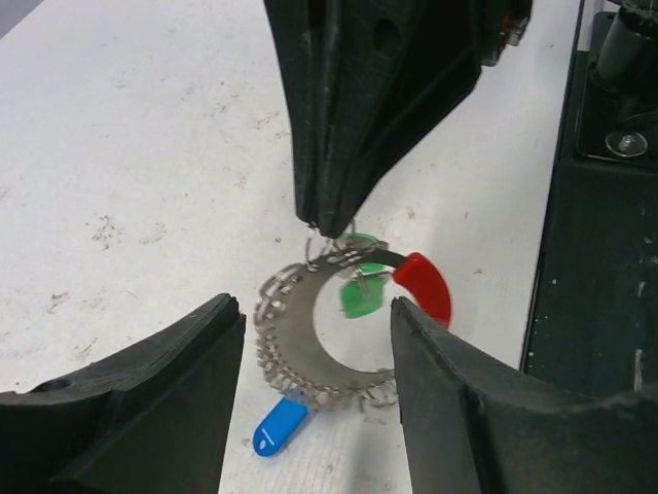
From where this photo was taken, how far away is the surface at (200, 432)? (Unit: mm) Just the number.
105
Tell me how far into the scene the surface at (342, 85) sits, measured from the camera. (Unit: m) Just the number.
0.123
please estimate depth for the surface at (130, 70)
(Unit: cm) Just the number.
51.6
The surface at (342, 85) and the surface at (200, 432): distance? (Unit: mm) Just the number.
97
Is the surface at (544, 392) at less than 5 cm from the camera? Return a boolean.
False
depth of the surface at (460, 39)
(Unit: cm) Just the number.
13.2
